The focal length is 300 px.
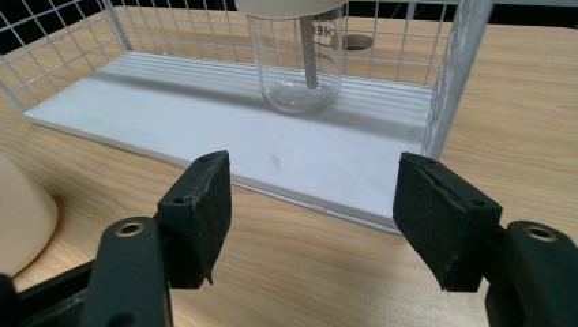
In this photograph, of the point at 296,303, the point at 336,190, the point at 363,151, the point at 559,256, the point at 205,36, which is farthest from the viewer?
the point at 205,36

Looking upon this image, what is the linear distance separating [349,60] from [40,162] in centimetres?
33.8

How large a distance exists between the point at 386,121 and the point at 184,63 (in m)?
0.249

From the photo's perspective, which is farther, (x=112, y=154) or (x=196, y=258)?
(x=112, y=154)

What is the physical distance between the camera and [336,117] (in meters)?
0.249

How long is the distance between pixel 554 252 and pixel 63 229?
0.902ft

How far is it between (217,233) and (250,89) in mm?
230

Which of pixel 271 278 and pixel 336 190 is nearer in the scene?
pixel 271 278

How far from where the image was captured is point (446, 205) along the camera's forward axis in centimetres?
7.6

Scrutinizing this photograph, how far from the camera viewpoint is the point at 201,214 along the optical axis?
74 millimetres

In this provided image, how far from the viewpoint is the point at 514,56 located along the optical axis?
1.039 feet

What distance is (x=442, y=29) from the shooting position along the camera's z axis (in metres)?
0.382

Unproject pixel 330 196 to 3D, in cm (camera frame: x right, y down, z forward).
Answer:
(2.7, 2.2, 19.3)

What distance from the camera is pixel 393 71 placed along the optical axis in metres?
0.321

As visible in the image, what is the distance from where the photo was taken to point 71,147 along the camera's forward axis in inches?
11.43

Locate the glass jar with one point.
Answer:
[295, 57]

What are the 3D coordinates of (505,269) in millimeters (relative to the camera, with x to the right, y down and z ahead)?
(48, 24, 66)

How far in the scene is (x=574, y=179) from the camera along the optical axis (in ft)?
0.658
